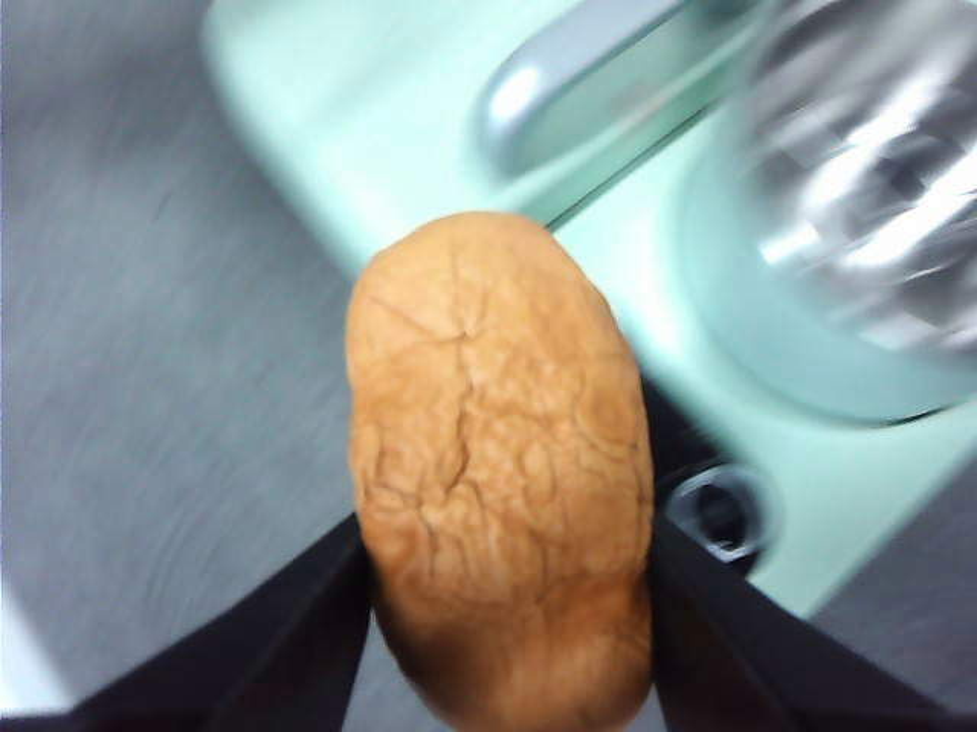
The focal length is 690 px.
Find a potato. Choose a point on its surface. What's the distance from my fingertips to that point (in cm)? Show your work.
Where the fingertips would meet: pixel (506, 528), depth ≈ 12.3 cm
Potato: pixel (496, 473), depth ≈ 9.9 cm
Forward = object depth - fingertip depth = 9.9 - 12.3 = -2.4 cm
Right of the fingertips ≈ -0.2 cm
Down from the fingertips ≈ -1.4 cm
Total distance = √(forward² + right² + down²) = √((-2.4)² + (-0.2)² + (-1.4)²) = 2.8 cm
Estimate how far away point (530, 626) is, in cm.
9.6
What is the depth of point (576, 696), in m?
0.097
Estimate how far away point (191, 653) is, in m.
0.076
